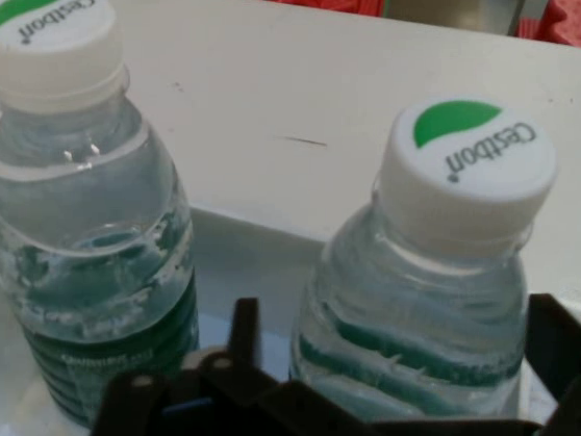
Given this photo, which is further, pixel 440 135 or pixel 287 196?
pixel 287 196

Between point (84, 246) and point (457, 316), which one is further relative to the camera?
point (84, 246)

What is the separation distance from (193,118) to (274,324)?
178 mm

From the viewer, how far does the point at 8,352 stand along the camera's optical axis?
0.261 metres

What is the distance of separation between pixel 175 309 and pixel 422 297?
93 millimetres

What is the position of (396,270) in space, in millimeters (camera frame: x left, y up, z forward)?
(-23, -11, 139)

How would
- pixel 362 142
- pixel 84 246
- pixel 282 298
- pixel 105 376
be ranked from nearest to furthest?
pixel 84 246
pixel 105 376
pixel 282 298
pixel 362 142

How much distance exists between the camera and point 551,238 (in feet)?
1.199

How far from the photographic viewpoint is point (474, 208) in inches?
4.67

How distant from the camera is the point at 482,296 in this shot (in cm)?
14.1

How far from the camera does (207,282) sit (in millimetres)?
291

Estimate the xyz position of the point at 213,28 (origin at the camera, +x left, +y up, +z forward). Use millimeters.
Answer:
(60, 150, 494)

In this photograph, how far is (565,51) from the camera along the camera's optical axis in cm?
49.5

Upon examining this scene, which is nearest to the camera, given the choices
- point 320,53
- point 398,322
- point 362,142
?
point 398,322

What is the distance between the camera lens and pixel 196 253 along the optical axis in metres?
0.276

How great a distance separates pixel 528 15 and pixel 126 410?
1.113m

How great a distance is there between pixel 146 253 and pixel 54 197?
0.030 metres

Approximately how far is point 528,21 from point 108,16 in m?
0.672

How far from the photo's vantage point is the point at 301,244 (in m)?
0.253

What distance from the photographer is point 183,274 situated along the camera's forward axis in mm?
201

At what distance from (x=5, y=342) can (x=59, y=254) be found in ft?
0.365

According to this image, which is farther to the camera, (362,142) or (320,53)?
(320,53)

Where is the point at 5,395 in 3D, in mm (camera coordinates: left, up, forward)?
(120, -75, 267)
